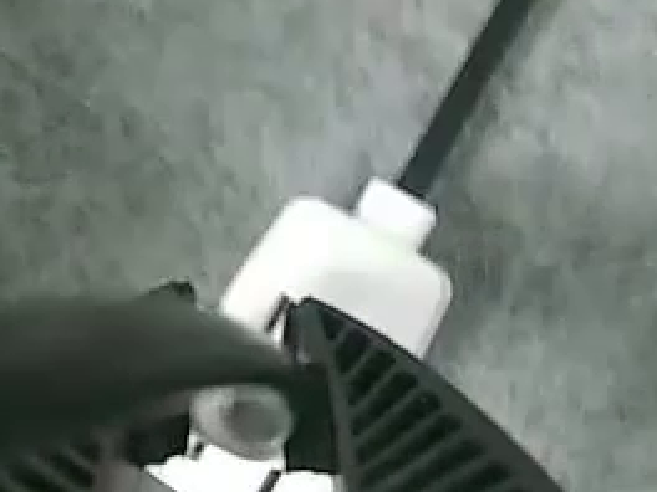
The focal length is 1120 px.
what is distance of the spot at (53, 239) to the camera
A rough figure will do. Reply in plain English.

Maybe 195 millimetres.

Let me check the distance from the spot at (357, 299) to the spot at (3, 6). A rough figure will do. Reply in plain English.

I get 86 millimetres.

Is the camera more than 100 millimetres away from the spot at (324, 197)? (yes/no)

yes

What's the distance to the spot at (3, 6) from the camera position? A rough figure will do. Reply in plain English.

Estimated at 199 millimetres.

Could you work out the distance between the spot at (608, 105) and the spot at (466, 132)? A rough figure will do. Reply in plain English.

Around 24 millimetres.

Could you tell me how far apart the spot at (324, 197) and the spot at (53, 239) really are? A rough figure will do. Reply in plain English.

My estimate is 48 millimetres.

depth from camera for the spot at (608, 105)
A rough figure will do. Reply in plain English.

Somewhere near 185 millimetres.

